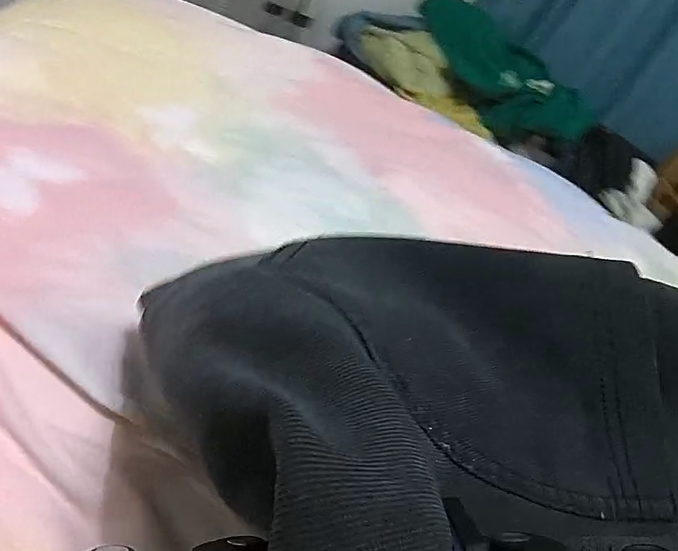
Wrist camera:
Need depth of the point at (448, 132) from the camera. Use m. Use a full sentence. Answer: The point at (448, 132) lies at roughly 0.778 metres from the camera.
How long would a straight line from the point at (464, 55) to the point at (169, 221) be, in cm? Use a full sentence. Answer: The point at (464, 55) and the point at (169, 221) sit about 155.1 centimetres from each other.
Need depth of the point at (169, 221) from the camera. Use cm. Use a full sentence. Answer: The depth of the point at (169, 221) is 36.7 centimetres.
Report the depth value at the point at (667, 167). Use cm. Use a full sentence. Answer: The point at (667, 167) is at a depth of 191.8 centimetres.
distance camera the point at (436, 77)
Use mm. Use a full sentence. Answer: The point at (436, 77) lies at roughly 1697 millimetres from the camera.
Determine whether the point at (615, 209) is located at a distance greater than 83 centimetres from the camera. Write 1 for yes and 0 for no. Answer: 1
